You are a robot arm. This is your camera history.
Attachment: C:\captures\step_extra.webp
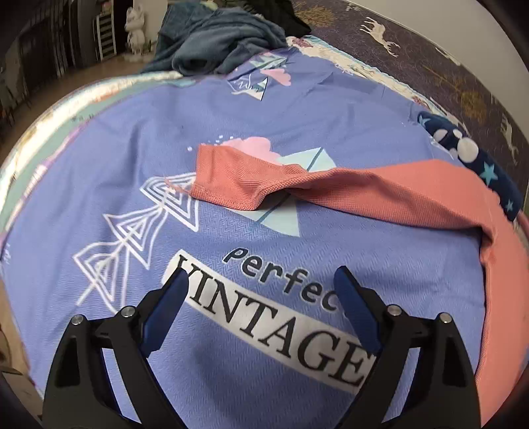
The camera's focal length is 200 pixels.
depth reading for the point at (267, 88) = 16.0 inches
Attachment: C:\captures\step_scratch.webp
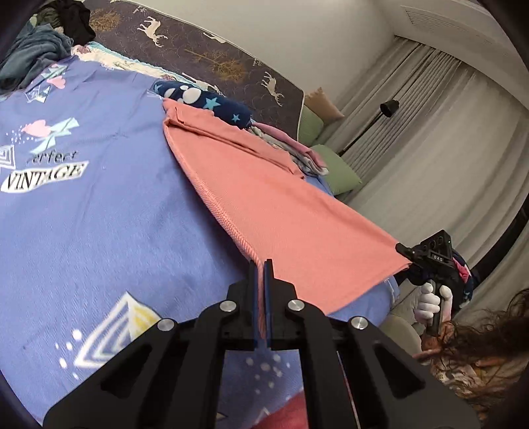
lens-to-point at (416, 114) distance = 44.1 inches
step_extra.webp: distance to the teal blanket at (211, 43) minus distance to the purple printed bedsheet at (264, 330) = 10.5 inches
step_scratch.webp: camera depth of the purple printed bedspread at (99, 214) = 5.3 inches
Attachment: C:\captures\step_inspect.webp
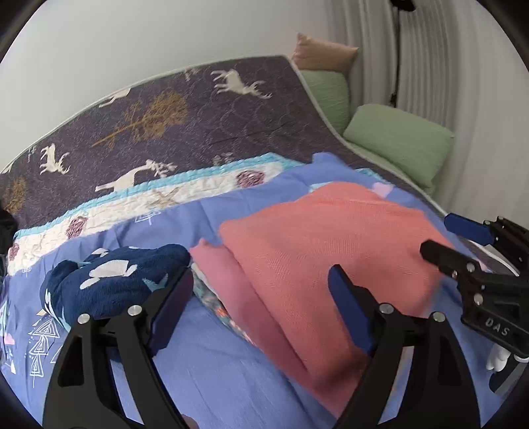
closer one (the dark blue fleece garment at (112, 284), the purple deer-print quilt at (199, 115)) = The dark blue fleece garment
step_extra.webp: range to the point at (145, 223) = 6.9 inches
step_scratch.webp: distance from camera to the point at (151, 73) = 24.8 inches
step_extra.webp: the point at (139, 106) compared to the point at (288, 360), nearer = The point at (288, 360)
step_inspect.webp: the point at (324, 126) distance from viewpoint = 32.3 inches
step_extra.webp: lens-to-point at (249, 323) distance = 4.7 inches
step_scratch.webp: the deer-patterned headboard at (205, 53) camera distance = 36.8 inches
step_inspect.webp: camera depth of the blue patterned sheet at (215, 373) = 5.9 inches
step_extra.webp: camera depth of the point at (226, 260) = 5.9 inches
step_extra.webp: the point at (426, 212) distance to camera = 5.0 inches
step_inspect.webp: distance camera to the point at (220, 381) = 5.6 inches
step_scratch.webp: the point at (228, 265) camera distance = 7.1 inches
